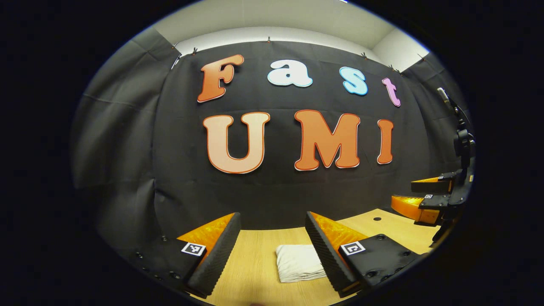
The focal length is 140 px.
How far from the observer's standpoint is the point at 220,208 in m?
0.63

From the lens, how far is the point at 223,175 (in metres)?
0.64

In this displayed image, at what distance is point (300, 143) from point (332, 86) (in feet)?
1.53

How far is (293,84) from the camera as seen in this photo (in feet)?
2.18

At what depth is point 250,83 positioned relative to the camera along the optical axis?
25.97 inches

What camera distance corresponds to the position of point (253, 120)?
0.65 meters

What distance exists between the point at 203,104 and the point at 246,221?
76.2cm

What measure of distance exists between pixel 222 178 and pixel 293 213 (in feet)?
1.36

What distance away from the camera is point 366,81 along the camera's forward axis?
2.199ft

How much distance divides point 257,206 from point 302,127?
506 millimetres

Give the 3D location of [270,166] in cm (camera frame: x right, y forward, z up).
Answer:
(-0.1, 64.5, -5.9)

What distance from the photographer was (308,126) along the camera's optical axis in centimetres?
65.3

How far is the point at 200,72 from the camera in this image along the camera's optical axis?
0.66m

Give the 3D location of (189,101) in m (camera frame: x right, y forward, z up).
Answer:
(-0.489, 0.647, 0.364)
